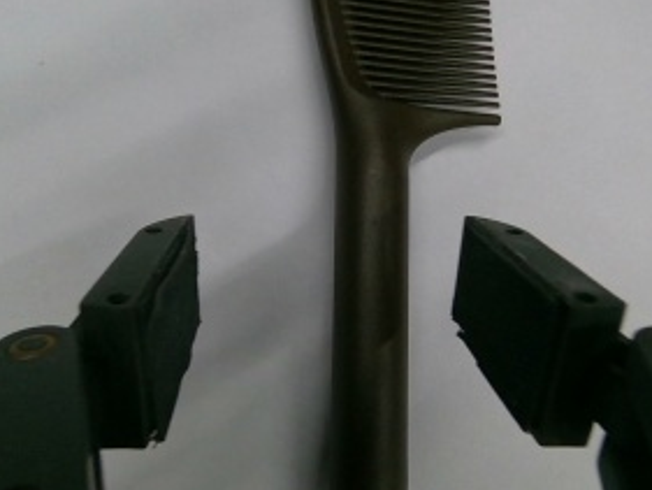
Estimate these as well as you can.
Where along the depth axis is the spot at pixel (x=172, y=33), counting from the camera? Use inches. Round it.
5 in
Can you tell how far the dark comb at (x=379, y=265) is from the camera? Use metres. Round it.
0.13 m
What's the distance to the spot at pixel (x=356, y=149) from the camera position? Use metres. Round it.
0.13 m
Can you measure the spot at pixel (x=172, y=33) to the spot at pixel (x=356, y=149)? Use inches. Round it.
2 in
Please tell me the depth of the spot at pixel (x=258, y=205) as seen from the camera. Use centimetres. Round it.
14 cm
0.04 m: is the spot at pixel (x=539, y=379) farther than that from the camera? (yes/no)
yes
